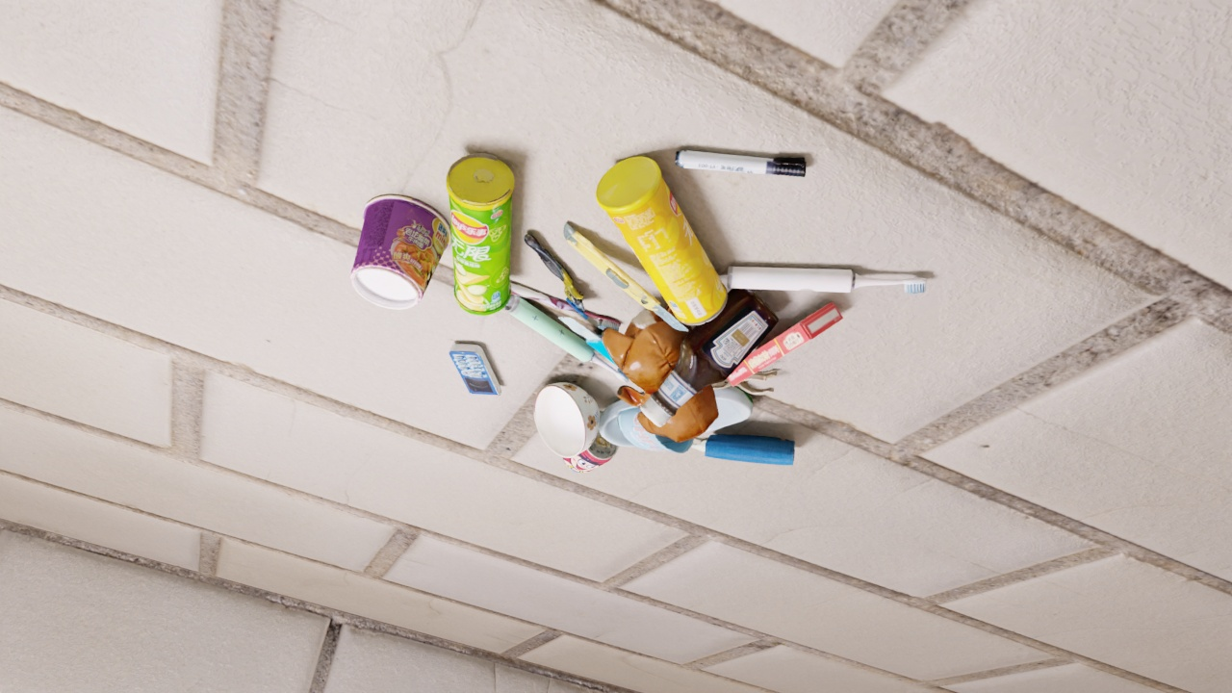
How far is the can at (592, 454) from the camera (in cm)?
141.5
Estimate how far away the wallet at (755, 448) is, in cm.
133.4
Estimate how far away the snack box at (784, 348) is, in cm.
109.2
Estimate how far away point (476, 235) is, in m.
0.98
